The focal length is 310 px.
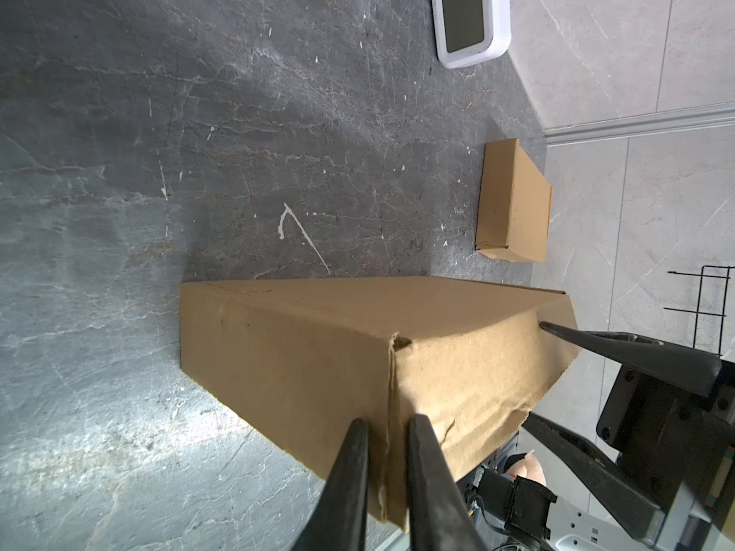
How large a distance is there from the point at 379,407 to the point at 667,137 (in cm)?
97.7

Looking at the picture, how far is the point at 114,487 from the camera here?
18.3 centimetres

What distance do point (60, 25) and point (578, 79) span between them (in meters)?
0.800

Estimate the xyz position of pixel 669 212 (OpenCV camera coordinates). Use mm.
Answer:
(707, -138, 664)

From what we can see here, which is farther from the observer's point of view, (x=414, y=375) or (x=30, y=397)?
(x=30, y=397)

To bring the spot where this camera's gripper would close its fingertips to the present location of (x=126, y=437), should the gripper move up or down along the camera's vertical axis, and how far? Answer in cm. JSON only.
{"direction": "down", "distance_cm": 3.6}

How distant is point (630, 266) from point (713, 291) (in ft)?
0.498

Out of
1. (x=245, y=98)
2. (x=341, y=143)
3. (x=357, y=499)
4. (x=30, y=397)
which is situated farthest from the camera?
(x=341, y=143)

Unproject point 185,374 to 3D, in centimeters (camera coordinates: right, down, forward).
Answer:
(-10.7, 5.4, 19.4)

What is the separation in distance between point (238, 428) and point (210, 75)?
0.217 meters

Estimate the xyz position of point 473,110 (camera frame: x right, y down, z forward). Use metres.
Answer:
(0.163, -0.235, 0.447)

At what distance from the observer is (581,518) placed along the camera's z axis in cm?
45.4

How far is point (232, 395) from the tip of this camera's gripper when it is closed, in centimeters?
8.9

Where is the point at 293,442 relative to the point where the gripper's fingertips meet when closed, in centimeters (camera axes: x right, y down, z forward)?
(-3.3, 1.1, 2.2)

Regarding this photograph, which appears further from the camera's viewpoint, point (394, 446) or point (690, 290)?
point (690, 290)

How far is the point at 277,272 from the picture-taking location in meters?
0.239

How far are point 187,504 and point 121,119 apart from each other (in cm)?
21.6

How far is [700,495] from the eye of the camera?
0.145m

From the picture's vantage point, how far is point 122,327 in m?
0.175

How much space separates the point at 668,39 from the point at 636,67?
71mm

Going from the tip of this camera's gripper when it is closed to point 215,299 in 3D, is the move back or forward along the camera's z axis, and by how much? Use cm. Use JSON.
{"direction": "forward", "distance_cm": 6.3}

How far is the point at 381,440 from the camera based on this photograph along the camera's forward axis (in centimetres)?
8.8

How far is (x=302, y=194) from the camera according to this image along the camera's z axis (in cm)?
24.6

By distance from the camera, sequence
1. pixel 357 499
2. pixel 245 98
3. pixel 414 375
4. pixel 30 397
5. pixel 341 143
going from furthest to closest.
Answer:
pixel 341 143 > pixel 245 98 > pixel 30 397 > pixel 414 375 > pixel 357 499

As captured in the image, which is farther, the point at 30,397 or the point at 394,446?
the point at 30,397

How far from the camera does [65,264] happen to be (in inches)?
6.14

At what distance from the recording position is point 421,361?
9.3cm
